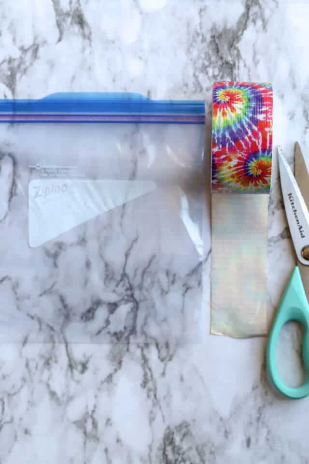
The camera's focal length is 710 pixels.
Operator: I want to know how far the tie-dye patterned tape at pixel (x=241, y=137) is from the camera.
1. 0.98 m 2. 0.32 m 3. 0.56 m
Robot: 3. 0.56 m
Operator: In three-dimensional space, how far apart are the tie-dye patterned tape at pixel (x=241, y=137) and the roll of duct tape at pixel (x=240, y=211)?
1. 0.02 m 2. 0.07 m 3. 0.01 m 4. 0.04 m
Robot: 2. 0.07 m
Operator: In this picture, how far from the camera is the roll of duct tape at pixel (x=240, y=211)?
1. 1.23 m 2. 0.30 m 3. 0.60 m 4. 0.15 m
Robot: 3. 0.60 m
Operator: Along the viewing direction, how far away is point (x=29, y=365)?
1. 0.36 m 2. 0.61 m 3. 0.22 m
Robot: 2. 0.61 m
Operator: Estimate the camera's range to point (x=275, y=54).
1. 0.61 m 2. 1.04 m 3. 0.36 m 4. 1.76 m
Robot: 1. 0.61 m
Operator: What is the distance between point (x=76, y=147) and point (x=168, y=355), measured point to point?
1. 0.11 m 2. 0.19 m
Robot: 2. 0.19 m
